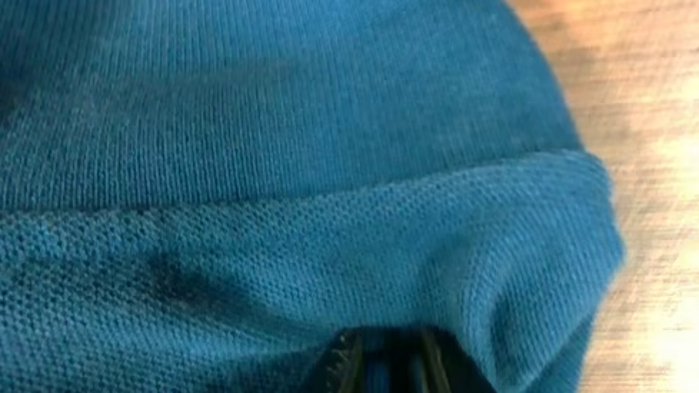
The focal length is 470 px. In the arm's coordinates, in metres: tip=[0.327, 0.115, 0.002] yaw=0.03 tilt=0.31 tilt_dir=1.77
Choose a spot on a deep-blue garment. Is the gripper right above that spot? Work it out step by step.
Deep-blue garment: at (272, 165)
Going straight down, the gripper lands at: (402, 346)
Gap right in the image ~ -0.027 m
Gap up in the image ~ 0.037 m
Image right, in the arm's axes = (cos(yaw), sin(yaw)) = (cos(0.03), sin(0.03)) = (1.000, 0.030)
Image up, in the arm's axes = (-sin(yaw), cos(yaw)) = (-0.030, 1.000)
Move = gap right * image right + gap up * image up = -0.027 * (1.000, 0.030) + 0.037 * (-0.030, 1.000) = (-0.028, 0.036) m
Target = tip + move = (0.327, 0.115) + (-0.028, 0.036) = (0.299, 0.151) m
Distance to move = sqrt((-0.028)**2 + 0.036**2) = 0.046 m
Lined up (within 0.02 m)? 0.046 >= 0.02, so no
